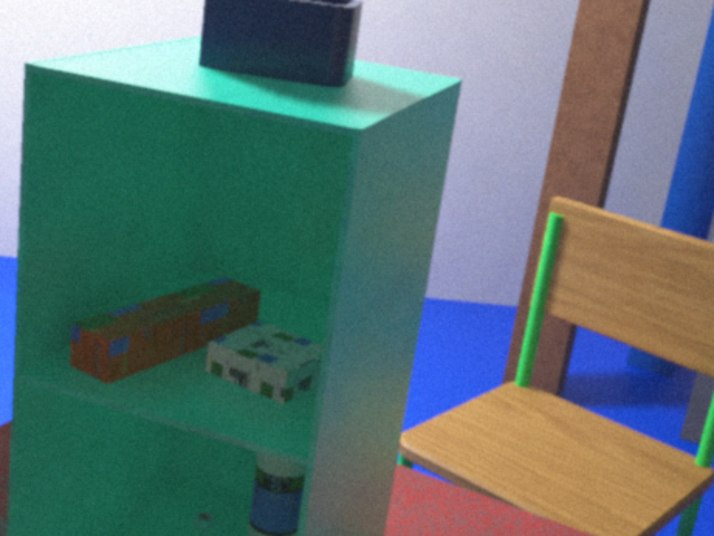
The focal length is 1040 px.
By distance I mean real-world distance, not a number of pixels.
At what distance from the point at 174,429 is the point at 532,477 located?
2.593 ft

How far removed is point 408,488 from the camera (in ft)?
4.066

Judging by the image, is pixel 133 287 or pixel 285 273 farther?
pixel 285 273

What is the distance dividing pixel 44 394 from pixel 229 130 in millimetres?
334

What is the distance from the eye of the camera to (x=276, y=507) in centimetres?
105.8

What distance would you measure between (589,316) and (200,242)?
107.9 centimetres

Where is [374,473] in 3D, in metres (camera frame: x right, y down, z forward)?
(0.016, 0.195, 0.989)

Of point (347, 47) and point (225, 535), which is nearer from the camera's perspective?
point (347, 47)

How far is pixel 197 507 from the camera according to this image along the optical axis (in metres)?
1.127

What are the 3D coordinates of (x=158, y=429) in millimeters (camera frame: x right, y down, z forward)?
(-214, 175, 1118)

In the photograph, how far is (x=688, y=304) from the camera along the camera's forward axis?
72.97 inches

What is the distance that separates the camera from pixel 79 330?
0.834m

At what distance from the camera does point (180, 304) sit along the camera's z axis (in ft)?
2.981

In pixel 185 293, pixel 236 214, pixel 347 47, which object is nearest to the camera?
pixel 347 47

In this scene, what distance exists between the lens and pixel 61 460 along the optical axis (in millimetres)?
924

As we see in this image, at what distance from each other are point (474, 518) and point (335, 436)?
0.451m

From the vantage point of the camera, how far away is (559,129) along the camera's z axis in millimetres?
2909
